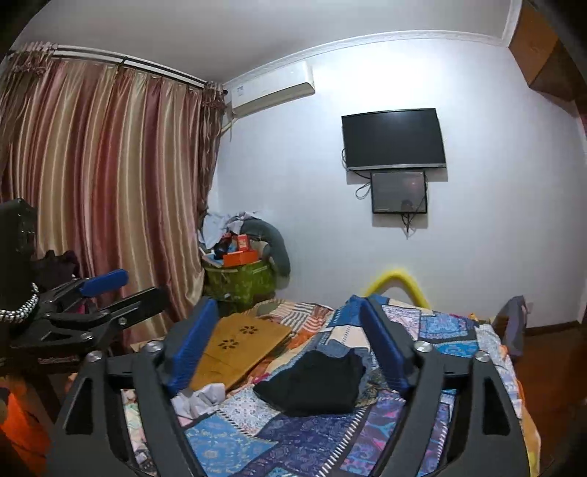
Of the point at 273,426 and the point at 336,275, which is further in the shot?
the point at 336,275

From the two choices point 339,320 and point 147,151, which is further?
point 147,151

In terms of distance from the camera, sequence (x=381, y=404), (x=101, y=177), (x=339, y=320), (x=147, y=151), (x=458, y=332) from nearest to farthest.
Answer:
(x=381, y=404)
(x=458, y=332)
(x=339, y=320)
(x=101, y=177)
(x=147, y=151)

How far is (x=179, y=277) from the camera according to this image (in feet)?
5.277

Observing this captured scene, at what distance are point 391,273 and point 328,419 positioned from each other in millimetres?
1311

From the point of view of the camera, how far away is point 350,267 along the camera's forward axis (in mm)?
1652

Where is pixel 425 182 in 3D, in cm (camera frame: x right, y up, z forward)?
(90.7, 39.9, 124.9)

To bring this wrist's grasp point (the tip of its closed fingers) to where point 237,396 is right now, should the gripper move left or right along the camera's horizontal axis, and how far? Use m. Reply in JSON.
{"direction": "left", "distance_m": 0.123}

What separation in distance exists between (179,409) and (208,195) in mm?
1931

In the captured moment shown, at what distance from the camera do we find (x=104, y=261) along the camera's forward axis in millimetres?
1123

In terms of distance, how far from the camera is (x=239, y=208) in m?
2.110

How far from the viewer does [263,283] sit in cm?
181.1

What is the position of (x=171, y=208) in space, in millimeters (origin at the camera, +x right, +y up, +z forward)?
(-908, 278, 1612)

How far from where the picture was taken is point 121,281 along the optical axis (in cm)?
19.0

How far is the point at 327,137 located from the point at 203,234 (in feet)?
4.302

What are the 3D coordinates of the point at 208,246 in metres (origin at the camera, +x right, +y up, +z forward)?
(-0.663, -0.021, 1.837)

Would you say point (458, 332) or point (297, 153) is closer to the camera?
point (458, 332)

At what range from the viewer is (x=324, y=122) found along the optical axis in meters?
1.597

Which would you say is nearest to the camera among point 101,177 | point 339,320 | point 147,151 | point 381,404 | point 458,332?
point 381,404

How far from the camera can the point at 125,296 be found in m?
1.204

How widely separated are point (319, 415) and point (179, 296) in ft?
4.926

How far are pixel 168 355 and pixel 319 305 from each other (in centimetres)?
113.1

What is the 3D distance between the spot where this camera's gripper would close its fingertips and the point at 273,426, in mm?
442

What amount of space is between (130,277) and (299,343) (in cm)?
118.4

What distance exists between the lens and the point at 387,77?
1.263 metres

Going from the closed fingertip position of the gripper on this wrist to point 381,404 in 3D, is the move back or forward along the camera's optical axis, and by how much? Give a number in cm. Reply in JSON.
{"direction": "forward", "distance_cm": 23.0}

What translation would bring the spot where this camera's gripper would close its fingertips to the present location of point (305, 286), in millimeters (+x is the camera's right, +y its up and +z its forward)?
(156, -319, 1732)
